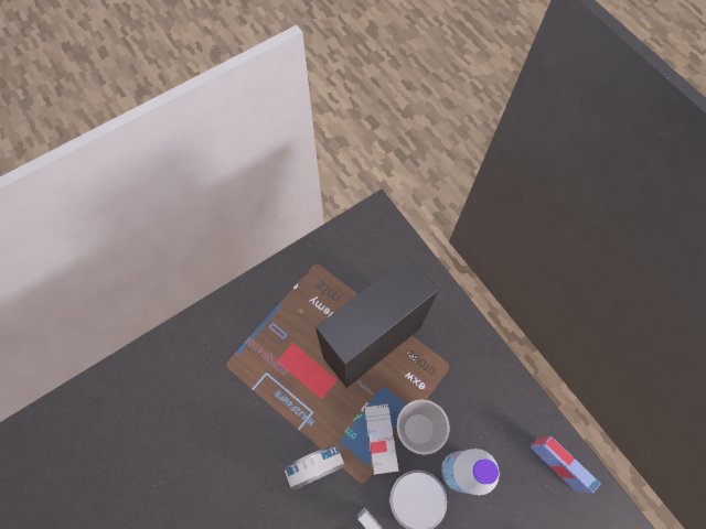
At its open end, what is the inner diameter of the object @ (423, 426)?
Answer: Roughly 2.9 inches.
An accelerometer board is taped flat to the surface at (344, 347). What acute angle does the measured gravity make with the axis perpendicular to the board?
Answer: Roughly 0°.
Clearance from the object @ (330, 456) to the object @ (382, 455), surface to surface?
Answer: Roughly 1.7 inches.
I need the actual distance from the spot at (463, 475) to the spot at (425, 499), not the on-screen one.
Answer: Roughly 4.6 inches.
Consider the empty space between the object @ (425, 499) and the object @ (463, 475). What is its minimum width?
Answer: Roughly 0.4 inches.
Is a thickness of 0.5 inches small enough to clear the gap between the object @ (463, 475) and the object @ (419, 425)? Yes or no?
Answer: Yes.
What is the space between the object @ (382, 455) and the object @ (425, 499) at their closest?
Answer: Roughly 0.3 inches.
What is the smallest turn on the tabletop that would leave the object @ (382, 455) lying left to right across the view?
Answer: Roughly 83°.
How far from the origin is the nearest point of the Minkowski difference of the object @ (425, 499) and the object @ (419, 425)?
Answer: Roughly 1.0 inches.
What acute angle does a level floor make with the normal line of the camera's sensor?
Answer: Roughly 69°.
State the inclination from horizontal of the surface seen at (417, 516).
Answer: Roughly 0°.
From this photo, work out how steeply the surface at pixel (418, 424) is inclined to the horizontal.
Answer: Roughly 0°.
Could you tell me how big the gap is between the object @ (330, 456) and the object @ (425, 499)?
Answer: Roughly 3.2 inches.
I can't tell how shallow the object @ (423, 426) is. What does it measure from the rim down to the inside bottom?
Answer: Roughly 2.1 inches.
